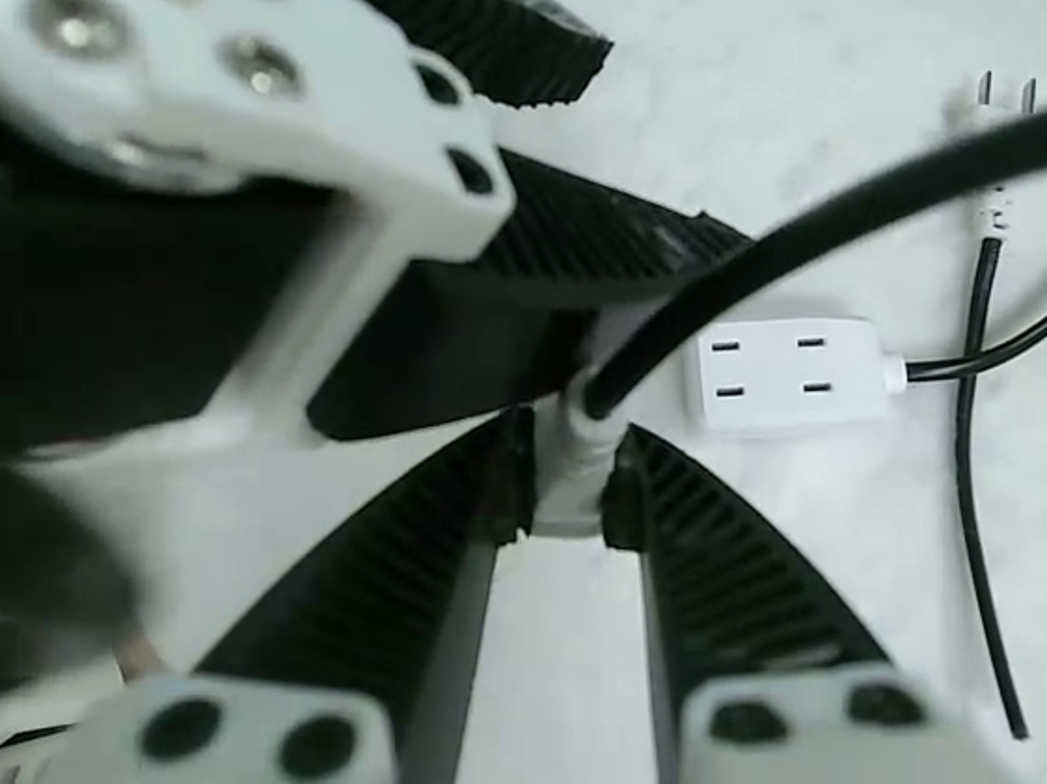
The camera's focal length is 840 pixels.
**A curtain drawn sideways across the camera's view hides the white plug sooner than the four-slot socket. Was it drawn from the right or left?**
Left.

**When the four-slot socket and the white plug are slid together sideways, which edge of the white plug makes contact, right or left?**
Right.

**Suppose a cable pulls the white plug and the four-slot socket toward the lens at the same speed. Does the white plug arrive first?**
Yes.

